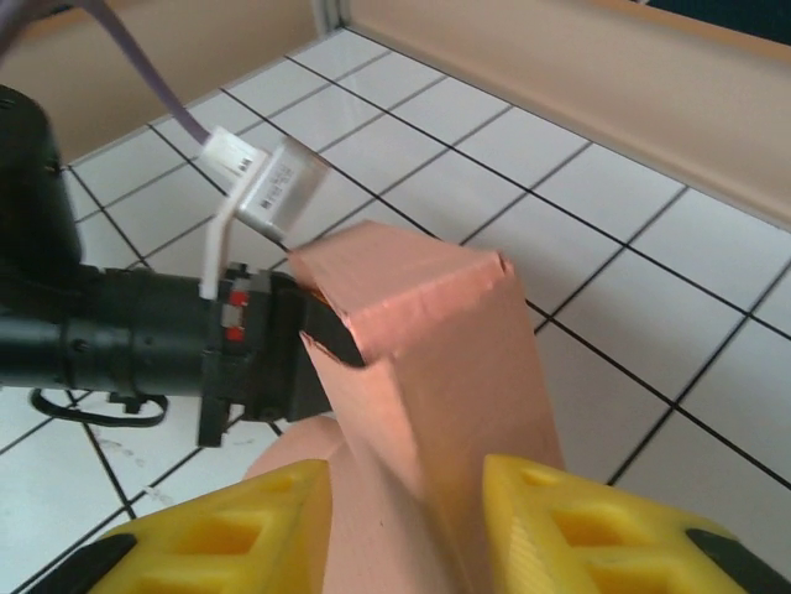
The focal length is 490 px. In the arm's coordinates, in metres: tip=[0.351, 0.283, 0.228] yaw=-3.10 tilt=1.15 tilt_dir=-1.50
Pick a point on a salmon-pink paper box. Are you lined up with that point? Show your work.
Salmon-pink paper box: at (433, 371)
Going straight down, the gripper lands at: (409, 501)
Error right in the image: about 0.007 m
Error up in the image: about 0.021 m
Image right, in the arm's axes = (cos(yaw), sin(yaw)) = (cos(-3.10), sin(-3.10)) = (-0.999, -0.042)
Image up, in the arm's axes = (-sin(yaw), cos(yaw)) = (0.042, -0.999)
Move = error right * image right + error up * image up = 0.007 * (-0.999, -0.042) + 0.021 * (0.042, -0.999) = (-0.006, -0.021) m
Target = tip + move = (0.351, 0.283) + (-0.006, -0.021) = (0.345, 0.262) m
Distance to move = sqrt((-0.006)^2 + (-0.021)^2) = 0.022 m
Lined up (within 0.02 m)? 0.022 >= 0.02, so no
